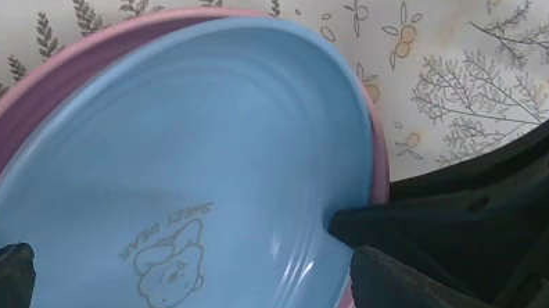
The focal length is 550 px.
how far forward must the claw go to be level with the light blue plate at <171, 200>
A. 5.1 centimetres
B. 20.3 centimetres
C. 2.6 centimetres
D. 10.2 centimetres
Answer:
A
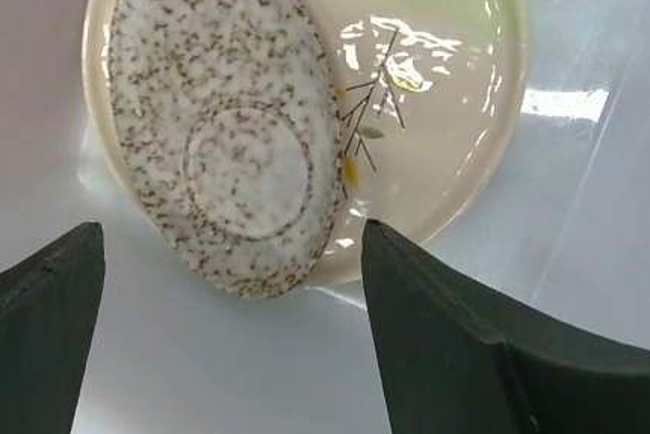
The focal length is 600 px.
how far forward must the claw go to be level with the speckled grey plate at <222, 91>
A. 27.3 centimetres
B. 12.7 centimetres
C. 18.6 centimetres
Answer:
B
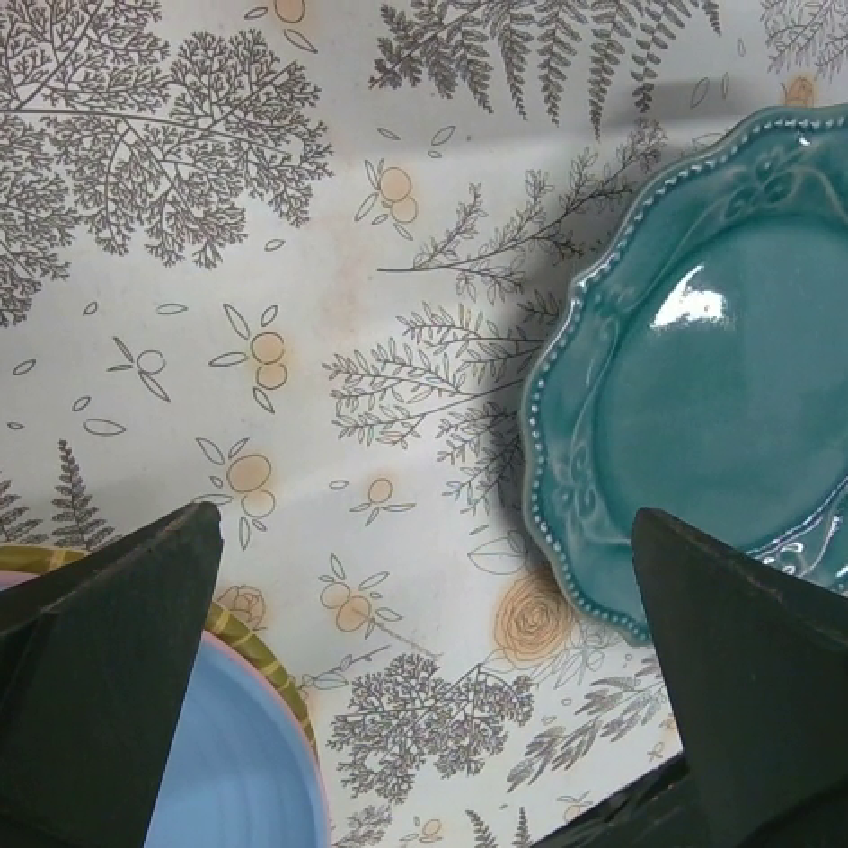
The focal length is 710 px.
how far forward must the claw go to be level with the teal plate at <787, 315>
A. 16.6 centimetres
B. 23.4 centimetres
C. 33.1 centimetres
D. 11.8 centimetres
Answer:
D
